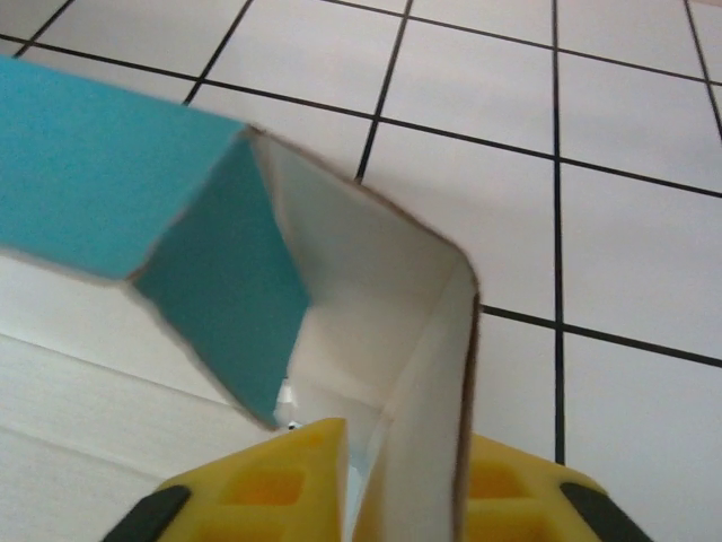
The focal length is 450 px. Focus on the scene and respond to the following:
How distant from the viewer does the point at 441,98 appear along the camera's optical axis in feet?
0.83

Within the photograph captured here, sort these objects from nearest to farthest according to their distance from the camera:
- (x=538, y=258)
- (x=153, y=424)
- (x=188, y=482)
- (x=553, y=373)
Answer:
(x=188, y=482) → (x=153, y=424) → (x=553, y=373) → (x=538, y=258)

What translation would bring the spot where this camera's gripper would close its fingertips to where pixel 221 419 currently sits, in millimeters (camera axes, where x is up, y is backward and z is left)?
(-17, -67, 52)

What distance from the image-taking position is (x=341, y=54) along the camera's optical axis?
0.27 m

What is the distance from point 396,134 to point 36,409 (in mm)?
199

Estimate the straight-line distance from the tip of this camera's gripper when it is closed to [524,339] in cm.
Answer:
11.4

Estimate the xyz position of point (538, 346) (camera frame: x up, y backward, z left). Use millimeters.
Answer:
(-29, -185, -74)

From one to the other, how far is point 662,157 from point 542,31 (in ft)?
0.39

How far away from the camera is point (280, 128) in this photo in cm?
23.2

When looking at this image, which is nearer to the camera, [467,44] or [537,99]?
[537,99]

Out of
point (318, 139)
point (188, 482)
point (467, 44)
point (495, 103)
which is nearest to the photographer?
point (188, 482)

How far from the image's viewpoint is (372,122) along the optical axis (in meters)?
0.24

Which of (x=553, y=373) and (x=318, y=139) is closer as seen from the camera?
(x=553, y=373)

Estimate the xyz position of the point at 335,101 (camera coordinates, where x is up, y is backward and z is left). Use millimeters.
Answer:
(97, -246, 14)

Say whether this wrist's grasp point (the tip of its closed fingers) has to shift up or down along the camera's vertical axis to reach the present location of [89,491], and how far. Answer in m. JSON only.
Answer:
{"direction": "down", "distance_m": 0.037}

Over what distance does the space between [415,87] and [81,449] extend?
9.30 inches

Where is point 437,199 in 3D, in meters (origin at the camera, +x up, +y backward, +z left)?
(0.037, -0.218, -0.037)

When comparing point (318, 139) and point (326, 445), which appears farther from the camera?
point (318, 139)

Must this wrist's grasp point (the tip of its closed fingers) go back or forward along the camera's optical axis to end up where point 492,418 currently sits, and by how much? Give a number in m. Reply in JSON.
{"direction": "forward", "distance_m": 0.076}

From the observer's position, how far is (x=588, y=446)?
0.17 m

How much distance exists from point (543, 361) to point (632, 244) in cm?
8.4

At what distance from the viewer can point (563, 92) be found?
268 mm

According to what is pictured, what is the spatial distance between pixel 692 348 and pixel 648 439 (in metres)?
0.05

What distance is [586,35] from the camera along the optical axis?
0.979 feet

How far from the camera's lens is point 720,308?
0.20 meters

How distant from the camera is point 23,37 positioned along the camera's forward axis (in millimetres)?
249

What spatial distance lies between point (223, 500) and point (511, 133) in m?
0.24
